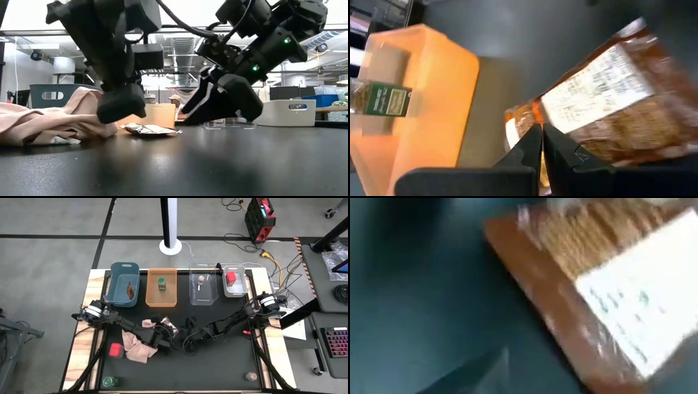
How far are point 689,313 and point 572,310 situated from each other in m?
0.04

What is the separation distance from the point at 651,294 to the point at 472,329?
0.06m

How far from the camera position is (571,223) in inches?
6.18

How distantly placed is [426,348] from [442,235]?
1.66 inches

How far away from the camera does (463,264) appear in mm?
151

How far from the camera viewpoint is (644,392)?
13.6 cm

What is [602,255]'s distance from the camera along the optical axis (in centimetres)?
15.1

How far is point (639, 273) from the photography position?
0.15 m

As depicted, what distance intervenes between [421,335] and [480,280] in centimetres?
2.8

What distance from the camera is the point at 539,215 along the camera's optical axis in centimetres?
15.9

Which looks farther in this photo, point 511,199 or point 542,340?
point 511,199

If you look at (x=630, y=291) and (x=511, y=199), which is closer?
(x=630, y=291)

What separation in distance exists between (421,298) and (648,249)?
0.266ft

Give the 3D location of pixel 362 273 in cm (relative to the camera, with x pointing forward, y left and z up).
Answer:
(14.1, 4.9, 0.7)

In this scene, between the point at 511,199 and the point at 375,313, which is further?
the point at 511,199

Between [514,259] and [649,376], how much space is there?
0.06 metres

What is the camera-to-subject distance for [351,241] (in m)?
0.14

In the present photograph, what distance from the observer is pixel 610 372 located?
0.443 feet

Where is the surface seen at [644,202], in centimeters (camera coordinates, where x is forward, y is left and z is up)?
(16.5, -4.8, 3.7)

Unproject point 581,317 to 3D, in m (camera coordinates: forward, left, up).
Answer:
(0.140, -0.019, -0.007)

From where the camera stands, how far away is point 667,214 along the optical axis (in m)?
0.16
